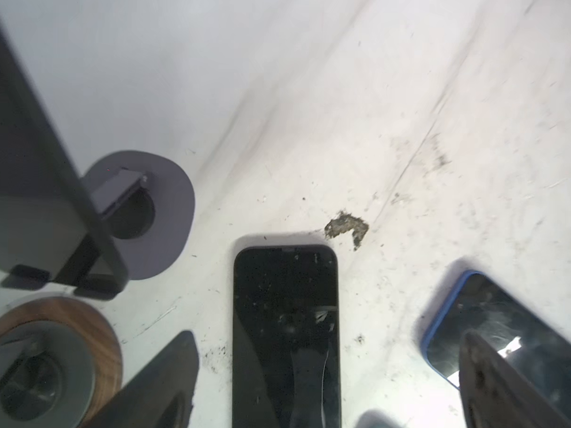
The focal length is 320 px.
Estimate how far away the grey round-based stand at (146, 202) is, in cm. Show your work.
Actual size ≈ 8.2 cm
Endpoints: (121, 151), (175, 259)
Apparent size = √((175 − 121)² + (259 − 151)²) = 121 px
Depth = focal length × actual size ÷ apparent size = 320 × 8.2 ÷ 121 = 21.7 cm
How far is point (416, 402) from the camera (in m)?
0.222
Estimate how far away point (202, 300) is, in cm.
22.1
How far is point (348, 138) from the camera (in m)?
0.243
